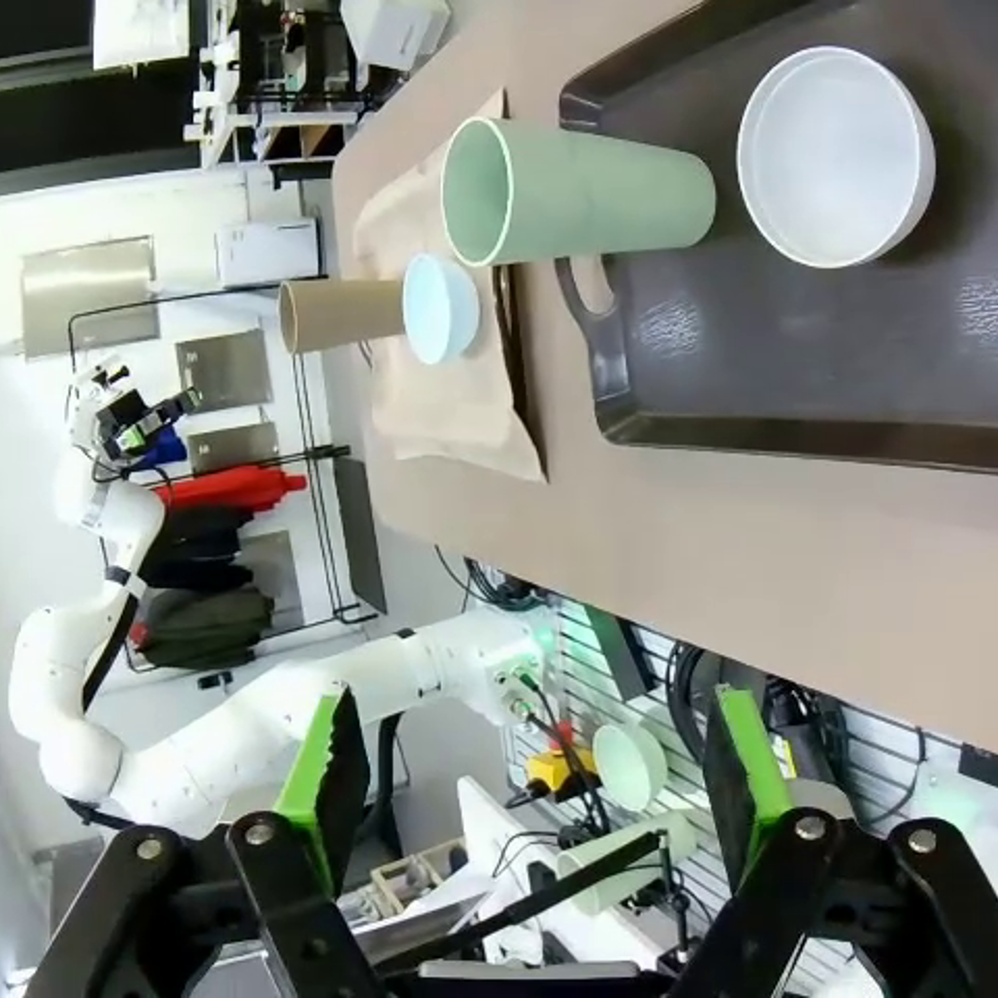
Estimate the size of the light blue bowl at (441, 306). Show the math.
True size ~ 10.3 cm
Opposite edges: (441, 258), (441, 362)
Size in the image = 362 - 258 = 104 px
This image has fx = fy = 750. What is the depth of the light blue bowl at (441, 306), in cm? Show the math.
Depth = focal length * true size / size in the image = 750 * 10.3 / 104 = 74.3 cm
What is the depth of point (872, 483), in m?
0.406
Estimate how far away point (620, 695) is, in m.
0.956
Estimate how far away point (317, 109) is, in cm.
272.4
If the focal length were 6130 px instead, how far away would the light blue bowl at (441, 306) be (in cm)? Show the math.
Depth = focal length * true size / size in the image = 6130 * 10.3 / 104 = 607.1 cm
